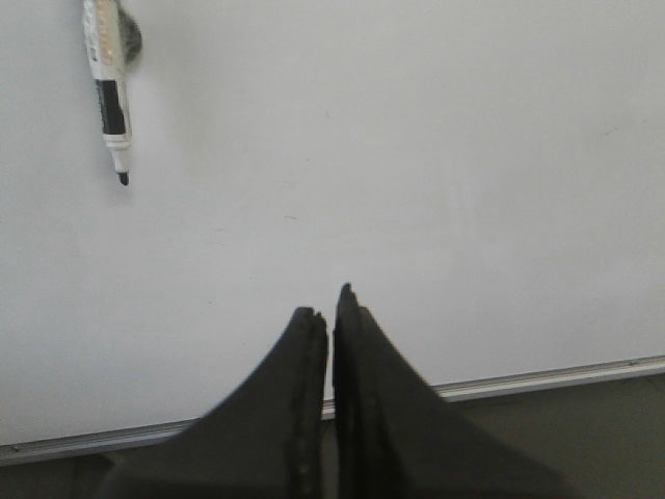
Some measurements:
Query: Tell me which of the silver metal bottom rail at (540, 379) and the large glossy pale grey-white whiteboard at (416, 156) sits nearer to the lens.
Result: large glossy pale grey-white whiteboard
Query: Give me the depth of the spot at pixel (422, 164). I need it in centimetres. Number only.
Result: 33.1
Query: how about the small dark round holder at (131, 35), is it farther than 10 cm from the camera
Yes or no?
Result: yes
